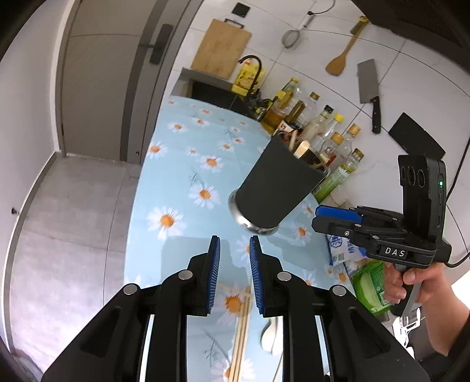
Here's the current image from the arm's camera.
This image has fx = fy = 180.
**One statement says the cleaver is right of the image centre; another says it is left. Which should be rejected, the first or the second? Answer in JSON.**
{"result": "the second"}

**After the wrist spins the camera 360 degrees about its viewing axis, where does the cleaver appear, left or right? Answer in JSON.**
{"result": "right"}

